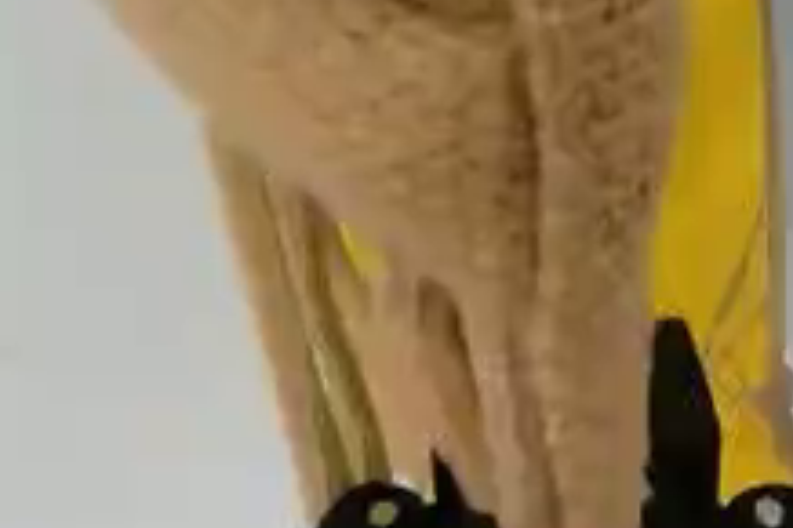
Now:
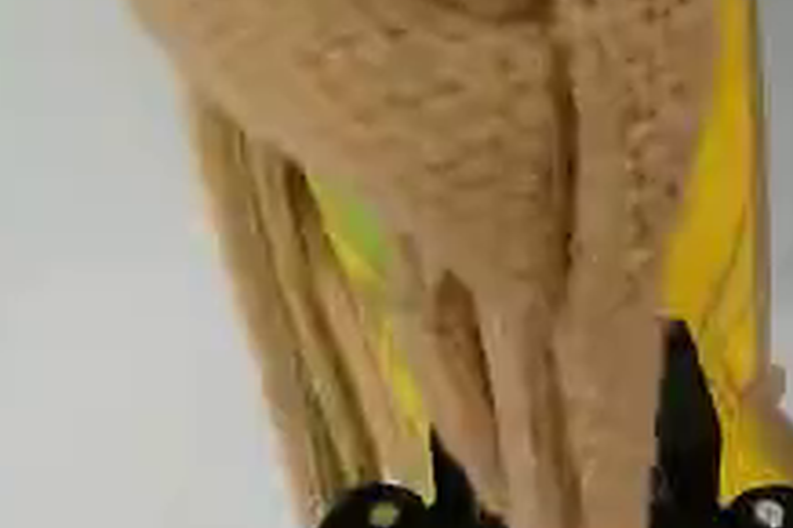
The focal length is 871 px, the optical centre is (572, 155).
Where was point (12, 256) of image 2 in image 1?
[262, 398]
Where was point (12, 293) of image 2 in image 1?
[268, 435]
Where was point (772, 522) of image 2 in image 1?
on the gripper
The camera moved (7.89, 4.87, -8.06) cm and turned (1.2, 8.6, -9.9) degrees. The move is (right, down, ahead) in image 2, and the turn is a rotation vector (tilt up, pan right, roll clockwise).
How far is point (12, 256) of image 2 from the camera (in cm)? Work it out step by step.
Same point in image 1: (262, 398)
Lens distortion: small
Without the rotation = (262, 398) rotated by (-1.2, -8.6, 9.9) degrees = (60, 363)
Parallax in y = 363 - 256 = 107 px
Pixels from centre = 363 - 155 = 208 px
Depth = (focal length * move down - pixels from centre * move ahead) / parallax = (871 * 4.87 - 208 * (-8.06)) / 107 = (4241.77 - (-1676.48)) / 107 = 5918.25 / 107 = 55.3 cm
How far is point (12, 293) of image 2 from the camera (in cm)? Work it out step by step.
Same point in image 1: (268, 435)
Lens distortion: small
Without the rotation = (268, 435) rotated by (-1.2, -8.6, 9.9) degrees = (60, 403)
Parallax in y = 403 - 293 = 110 px
Pixels from centre = 403 - 155 = 248 px
Depth = (focal length * move down - pixels from centre * move ahead) / parallax = (871 * 4.87 - 248 * (-8.06)) / 110 = (4241.77 - (-1998.88)) / 110 = 6240.65 / 110 = 56.7 cm
